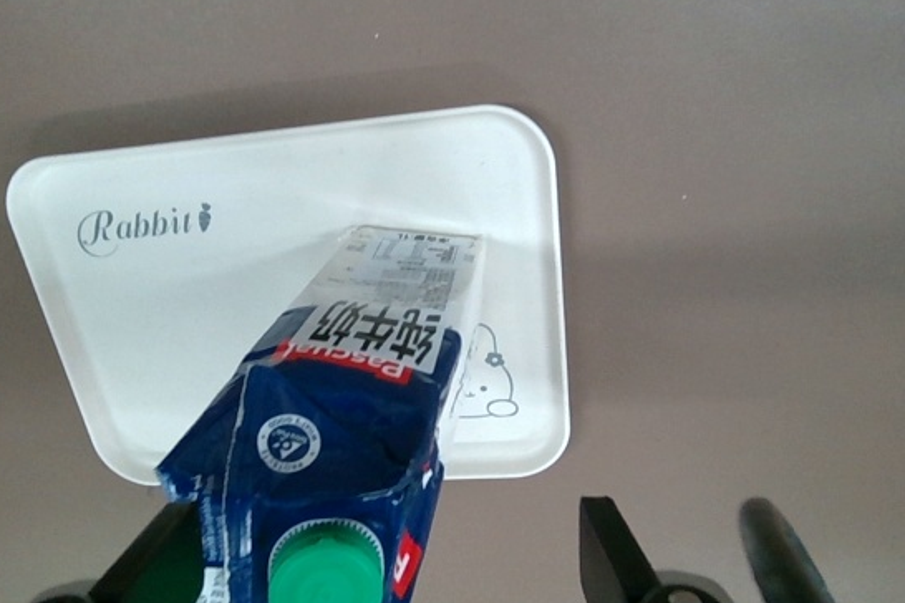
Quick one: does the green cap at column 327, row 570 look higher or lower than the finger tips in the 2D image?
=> lower
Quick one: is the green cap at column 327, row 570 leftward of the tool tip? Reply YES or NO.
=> YES
